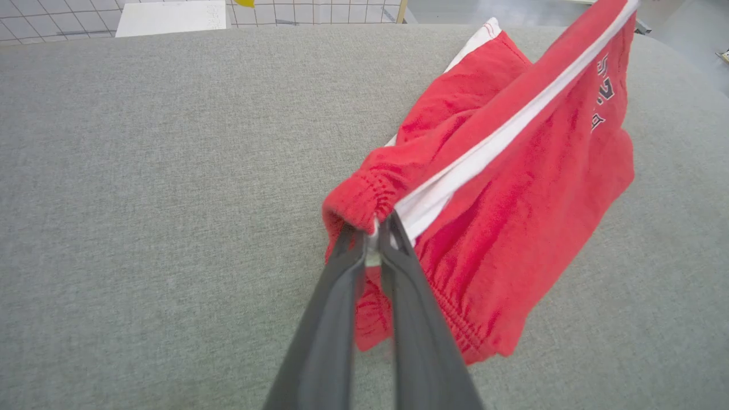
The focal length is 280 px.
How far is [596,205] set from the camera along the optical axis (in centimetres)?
20.7

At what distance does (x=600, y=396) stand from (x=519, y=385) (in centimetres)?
5.6

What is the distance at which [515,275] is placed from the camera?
0.16m

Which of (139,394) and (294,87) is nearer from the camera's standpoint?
(139,394)

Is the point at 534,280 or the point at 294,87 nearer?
the point at 534,280

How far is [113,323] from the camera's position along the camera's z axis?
5.35 inches

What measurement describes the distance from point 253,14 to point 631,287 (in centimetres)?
88.3

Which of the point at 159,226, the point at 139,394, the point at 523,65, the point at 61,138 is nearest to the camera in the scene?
the point at 139,394

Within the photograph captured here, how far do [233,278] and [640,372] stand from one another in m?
0.26

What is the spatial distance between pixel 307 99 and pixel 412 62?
4.76 inches

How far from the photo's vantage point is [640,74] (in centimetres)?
34.6

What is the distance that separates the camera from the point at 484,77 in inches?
10.16

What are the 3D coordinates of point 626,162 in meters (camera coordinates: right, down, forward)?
(0.225, -0.027, 0.229)

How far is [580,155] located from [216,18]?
749 millimetres

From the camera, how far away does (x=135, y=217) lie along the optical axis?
0.531ft

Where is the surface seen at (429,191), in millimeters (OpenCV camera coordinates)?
(28, -1, 117)

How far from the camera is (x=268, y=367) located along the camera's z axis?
0.453ft

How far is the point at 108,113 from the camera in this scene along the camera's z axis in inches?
7.74

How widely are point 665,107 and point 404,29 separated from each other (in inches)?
12.86

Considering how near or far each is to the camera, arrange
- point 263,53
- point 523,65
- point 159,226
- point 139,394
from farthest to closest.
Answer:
point 523,65
point 263,53
point 159,226
point 139,394

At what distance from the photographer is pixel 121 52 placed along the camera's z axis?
0.773 ft

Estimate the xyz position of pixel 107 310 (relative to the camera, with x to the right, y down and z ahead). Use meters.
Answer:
(-0.133, 0.061, 0.138)

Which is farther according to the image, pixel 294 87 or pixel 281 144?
pixel 294 87
